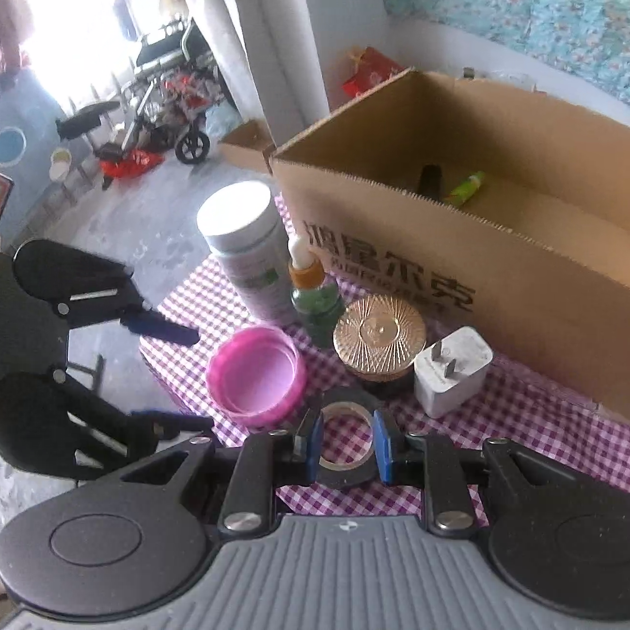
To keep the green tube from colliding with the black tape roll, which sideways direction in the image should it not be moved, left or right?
left

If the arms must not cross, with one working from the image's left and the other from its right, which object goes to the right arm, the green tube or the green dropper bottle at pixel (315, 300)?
the green tube

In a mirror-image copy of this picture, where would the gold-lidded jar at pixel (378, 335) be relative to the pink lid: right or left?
left

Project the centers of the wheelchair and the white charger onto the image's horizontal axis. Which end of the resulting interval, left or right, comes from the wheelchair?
left

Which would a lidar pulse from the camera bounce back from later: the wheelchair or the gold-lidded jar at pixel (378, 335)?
the wheelchair

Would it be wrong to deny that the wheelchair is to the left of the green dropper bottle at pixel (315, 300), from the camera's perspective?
yes

